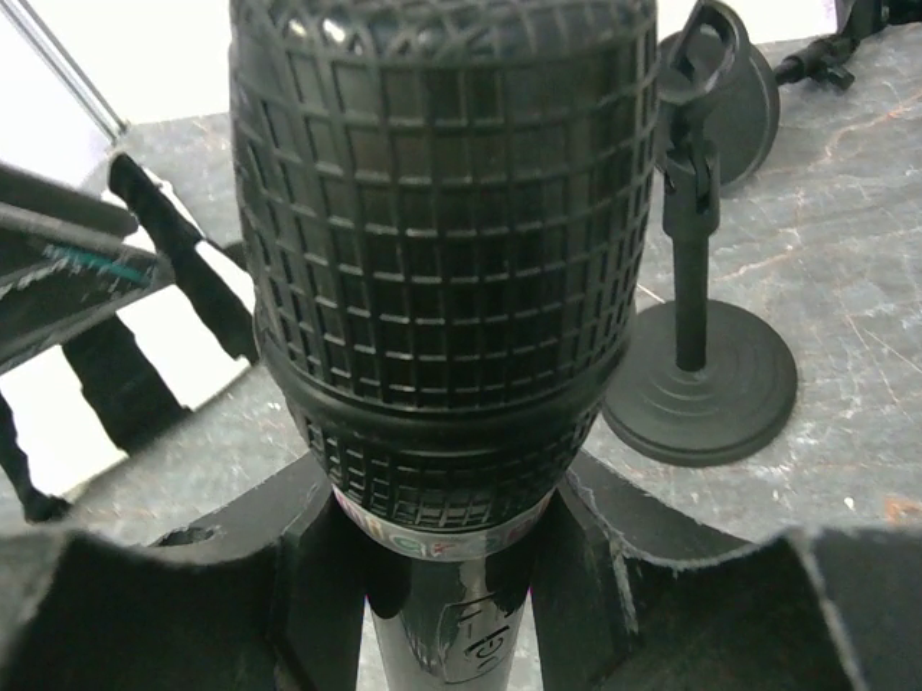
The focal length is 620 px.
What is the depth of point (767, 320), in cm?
38.4
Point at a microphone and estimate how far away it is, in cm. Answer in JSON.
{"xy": [447, 118], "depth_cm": 5.0}
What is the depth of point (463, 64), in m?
0.05
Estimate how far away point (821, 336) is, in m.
0.37
